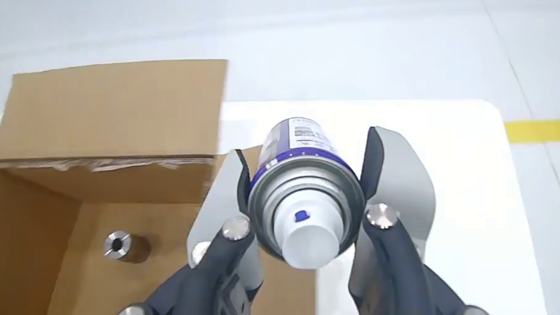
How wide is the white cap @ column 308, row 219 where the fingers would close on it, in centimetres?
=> 2.1 cm
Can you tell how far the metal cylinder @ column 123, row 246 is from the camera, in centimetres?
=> 38.7 cm
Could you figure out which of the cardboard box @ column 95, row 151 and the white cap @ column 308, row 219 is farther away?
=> The cardboard box
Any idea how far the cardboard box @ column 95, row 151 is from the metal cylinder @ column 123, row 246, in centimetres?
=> 14.4 cm
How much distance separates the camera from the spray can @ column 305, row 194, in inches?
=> 3.9 in
